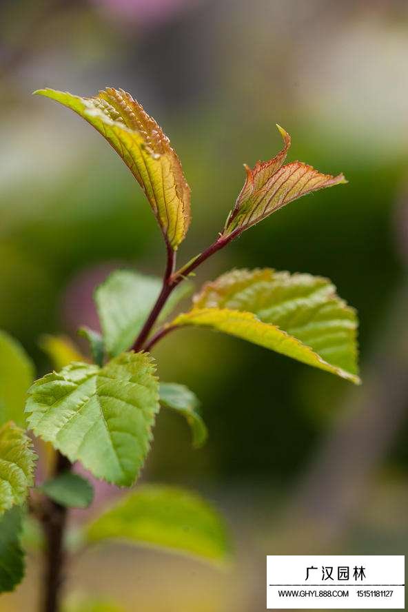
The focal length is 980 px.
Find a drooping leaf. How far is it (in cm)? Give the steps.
Location: (281, 316)
Edges: (200, 293), (355, 340)
Span in the image = √((355 - 200)² + (340 - 293)²) = 162 px
Actual span ≈ 4.9 cm
Depth = focal length · actual span / span in the image = 980 · 4.9 / 162 = 29.6 cm
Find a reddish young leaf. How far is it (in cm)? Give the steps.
Location: (274, 187)
Edges: (223, 233), (311, 167)
Span in the image = √((311 - 223)² + (233 - 167)²) = 110 px
Actual span ≈ 2.8 cm
Depth = focal length · actual span / span in the image = 980 · 2.8 / 110 = 24.9 cm
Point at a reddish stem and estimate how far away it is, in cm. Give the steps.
Location: (171, 286)
Edges: (134, 349), (236, 229)
Span in the image = √((236 - 134)² + (349 - 229)²) = 157 px
Actual span ≈ 4.2 cm
Depth = focal length · actual span / span in the image = 980 · 4.2 / 157 = 26.2 cm
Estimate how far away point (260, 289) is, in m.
0.30
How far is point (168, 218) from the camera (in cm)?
25.7
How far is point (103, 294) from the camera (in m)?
0.32
